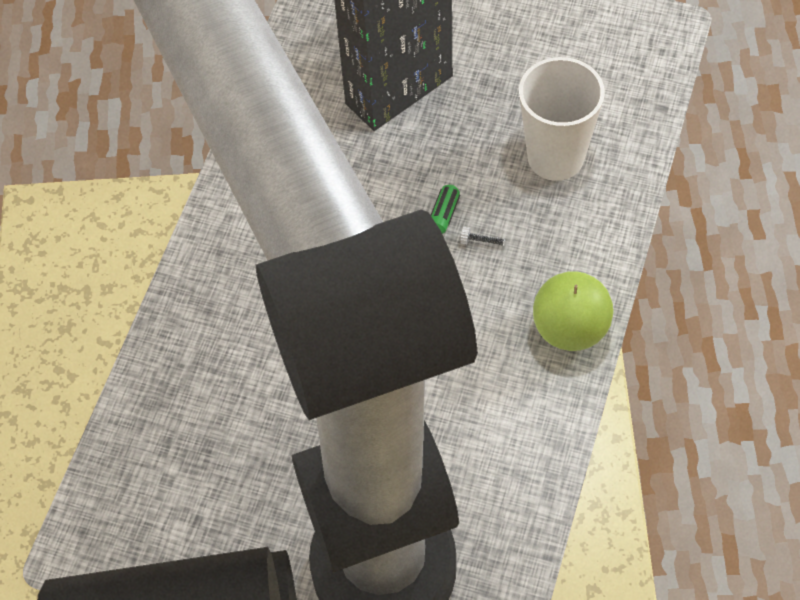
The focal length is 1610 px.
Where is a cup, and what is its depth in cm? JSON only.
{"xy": [561, 102], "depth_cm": 132.8}
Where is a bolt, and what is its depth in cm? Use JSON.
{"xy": [478, 237], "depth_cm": 130.5}
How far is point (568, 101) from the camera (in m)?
1.324
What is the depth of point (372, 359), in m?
0.758
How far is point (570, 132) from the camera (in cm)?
126.7
